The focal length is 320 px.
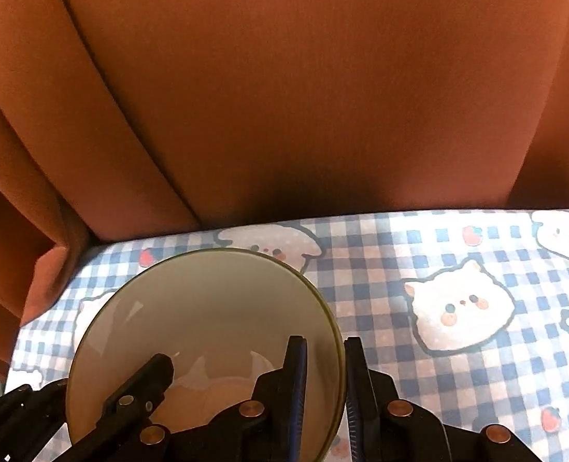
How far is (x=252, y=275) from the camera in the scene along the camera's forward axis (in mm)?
140

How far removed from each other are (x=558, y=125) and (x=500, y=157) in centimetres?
7.1

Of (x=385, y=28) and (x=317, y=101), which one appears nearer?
(x=385, y=28)

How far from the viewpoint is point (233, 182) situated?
0.287 metres

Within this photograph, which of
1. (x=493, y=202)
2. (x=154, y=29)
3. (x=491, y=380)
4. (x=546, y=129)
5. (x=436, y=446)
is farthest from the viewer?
(x=493, y=202)

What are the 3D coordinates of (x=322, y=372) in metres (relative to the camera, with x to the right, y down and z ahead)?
(0.013, 0.052, 0.109)

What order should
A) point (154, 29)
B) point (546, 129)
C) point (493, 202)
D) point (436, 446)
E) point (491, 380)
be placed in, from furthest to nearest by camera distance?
point (493, 202)
point (546, 129)
point (491, 380)
point (154, 29)
point (436, 446)

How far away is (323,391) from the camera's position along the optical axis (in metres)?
0.104

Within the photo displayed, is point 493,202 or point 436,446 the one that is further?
point 493,202

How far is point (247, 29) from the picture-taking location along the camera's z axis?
174 millimetres

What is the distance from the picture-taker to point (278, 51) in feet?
0.615

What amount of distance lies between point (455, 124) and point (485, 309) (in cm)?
16.0

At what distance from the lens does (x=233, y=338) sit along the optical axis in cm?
15.0

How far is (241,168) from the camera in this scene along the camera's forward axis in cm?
27.4

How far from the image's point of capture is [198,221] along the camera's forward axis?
330 mm

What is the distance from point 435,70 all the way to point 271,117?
126 millimetres

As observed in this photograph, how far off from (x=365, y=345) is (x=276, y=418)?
0.174 metres

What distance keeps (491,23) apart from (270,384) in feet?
0.804

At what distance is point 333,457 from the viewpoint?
177mm

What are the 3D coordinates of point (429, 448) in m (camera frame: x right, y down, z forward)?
(0.031, 0.048, 0.053)

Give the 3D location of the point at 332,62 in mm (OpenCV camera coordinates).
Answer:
(29, -115, 193)

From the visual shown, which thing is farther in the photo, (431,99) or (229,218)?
(229,218)

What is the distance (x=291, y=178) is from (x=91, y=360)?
8.53 inches
